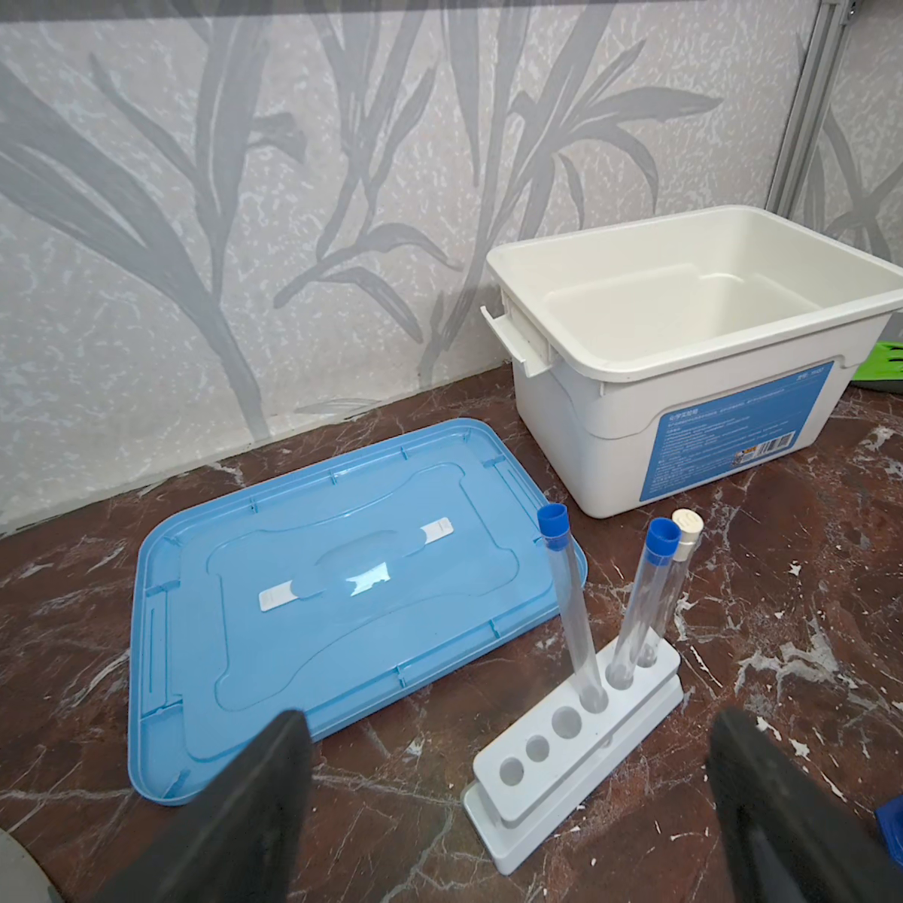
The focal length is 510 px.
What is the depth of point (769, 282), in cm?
56.2
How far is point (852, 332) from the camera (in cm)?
42.6
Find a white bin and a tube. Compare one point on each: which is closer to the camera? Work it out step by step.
White bin: pixel (656, 393), depth: about 37.5 cm
Tube: pixel (550, 515), depth: about 26.3 cm
Depths: 26.3 < 37.5
Closer to the camera: tube
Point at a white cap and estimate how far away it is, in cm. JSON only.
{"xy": [686, 518], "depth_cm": 25.6}
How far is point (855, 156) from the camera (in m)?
0.71
